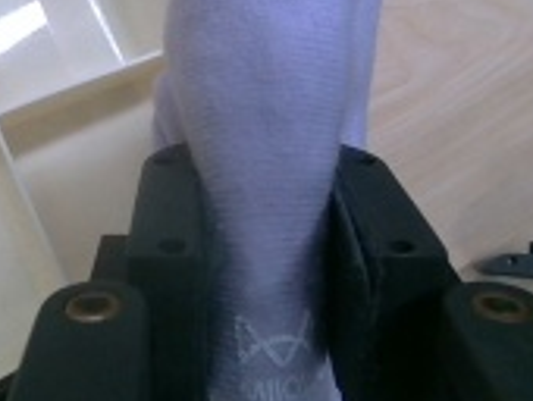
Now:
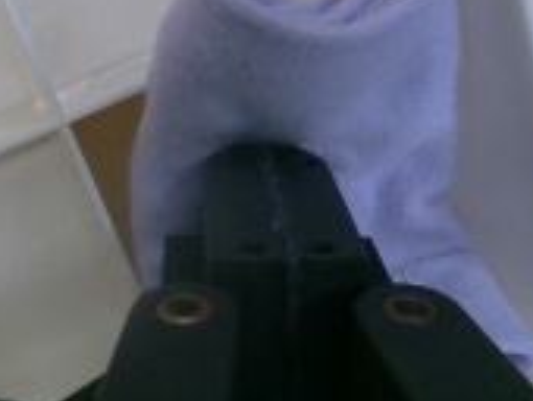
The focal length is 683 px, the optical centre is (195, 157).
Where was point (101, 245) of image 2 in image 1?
[21, 248]
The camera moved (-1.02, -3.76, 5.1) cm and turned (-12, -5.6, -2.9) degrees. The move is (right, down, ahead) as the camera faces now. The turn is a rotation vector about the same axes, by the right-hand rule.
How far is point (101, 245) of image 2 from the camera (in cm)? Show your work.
In image 1: (21, 248)
Lens distortion: small
Corrected for the turn = (21, 248) rotated by (12, 5.6, 2.9) degrees = (91, 97)
Disparity in y = 97 - 245 = -148 px
Pixels from centre = 97 - 157 = -60 px
Depth = (focal length × move down - pixels from centre × move ahead) / disparity = (683 × (-3.76) - (-60) × 5.1) / (-148) = (-2568.08 - (-306)) / (-148) = -2262.08 / (-148) = 15.3 cm
